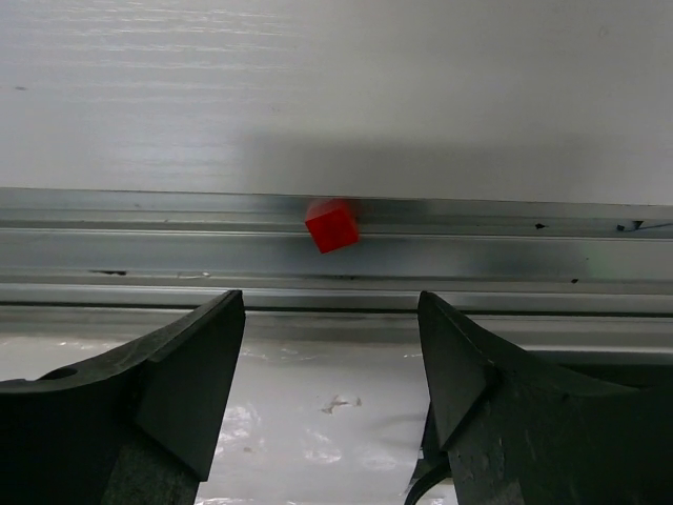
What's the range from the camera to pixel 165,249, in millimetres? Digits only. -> 168
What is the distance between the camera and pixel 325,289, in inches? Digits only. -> 7.0
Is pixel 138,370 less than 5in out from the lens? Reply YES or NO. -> YES
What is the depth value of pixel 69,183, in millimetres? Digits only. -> 140
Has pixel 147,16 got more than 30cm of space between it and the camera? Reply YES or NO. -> NO
